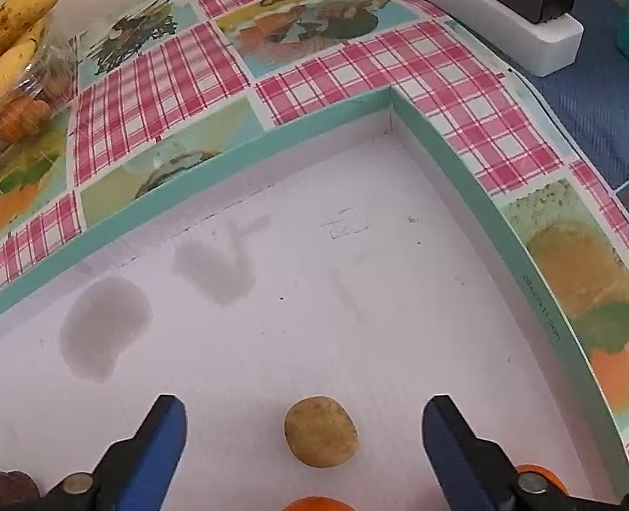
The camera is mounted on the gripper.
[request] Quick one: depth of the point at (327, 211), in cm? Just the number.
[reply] 17.9
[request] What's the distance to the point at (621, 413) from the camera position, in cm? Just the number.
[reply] 12.4
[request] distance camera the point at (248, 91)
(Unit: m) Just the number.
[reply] 0.214
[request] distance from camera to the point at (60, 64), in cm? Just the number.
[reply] 24.5
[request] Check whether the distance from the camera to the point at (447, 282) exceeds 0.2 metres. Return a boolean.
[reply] false
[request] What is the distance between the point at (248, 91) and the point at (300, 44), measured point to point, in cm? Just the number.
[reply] 4.7
